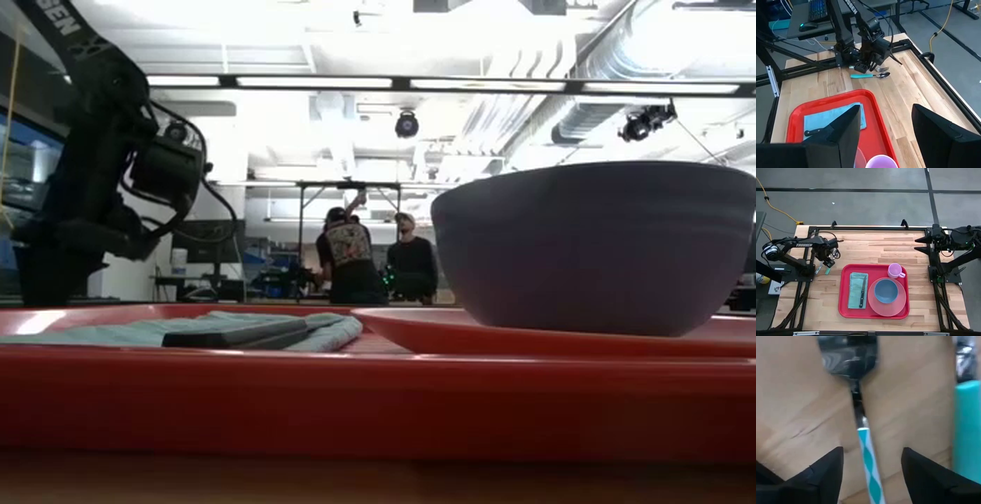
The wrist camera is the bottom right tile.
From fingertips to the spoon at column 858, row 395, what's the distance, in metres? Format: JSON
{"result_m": 0.045}

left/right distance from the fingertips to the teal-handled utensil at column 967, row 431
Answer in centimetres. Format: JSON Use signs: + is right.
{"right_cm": 4.8}

